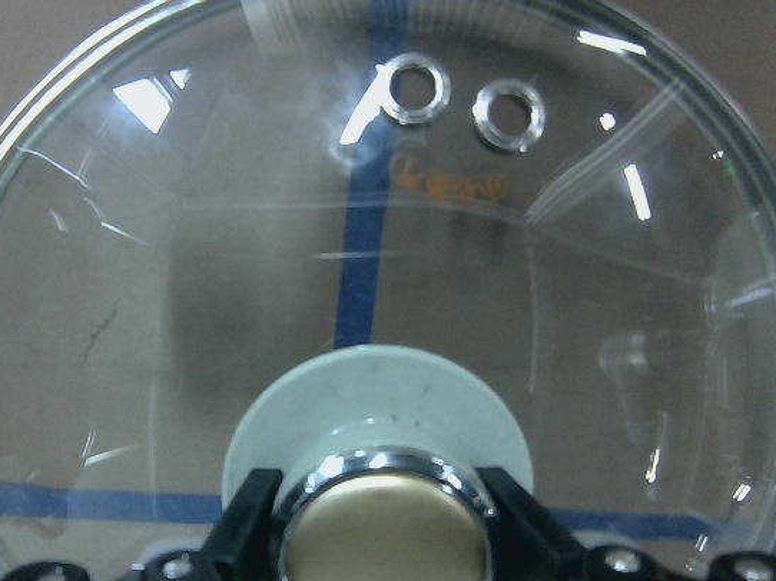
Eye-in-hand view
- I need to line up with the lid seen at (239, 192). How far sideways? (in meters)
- Left 0.035 m
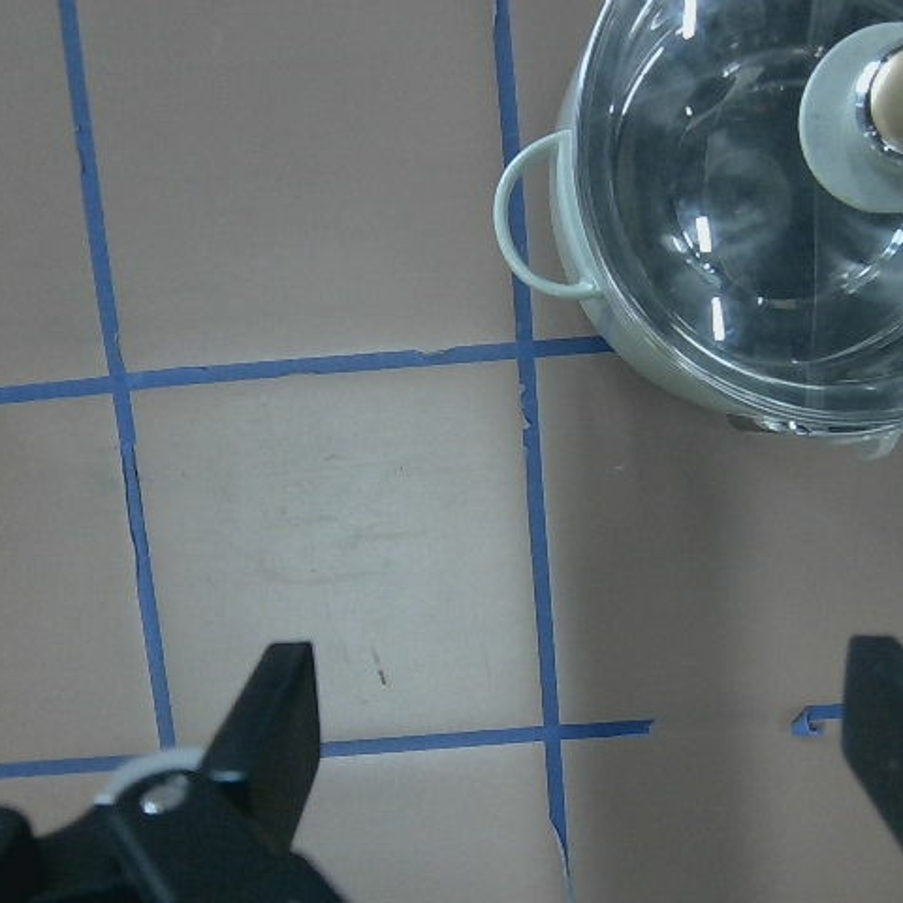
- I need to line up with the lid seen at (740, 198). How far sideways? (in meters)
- Right 0.096 m
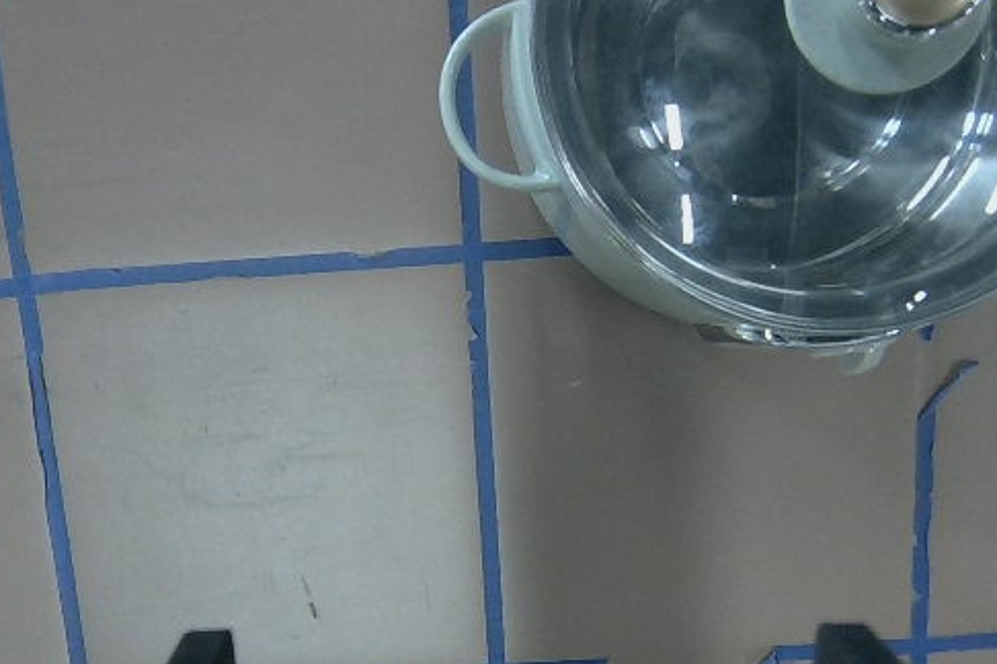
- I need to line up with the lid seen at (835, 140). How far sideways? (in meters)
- Right 0.154 m
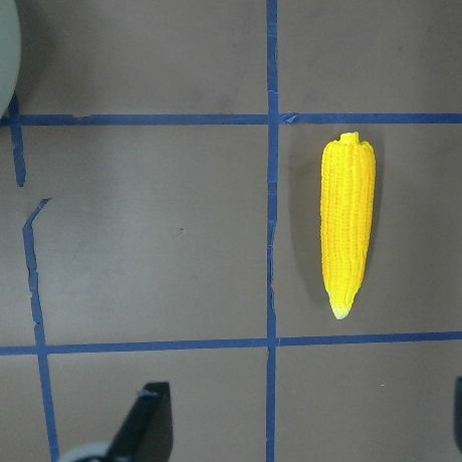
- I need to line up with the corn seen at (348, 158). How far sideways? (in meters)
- Right 0.052 m
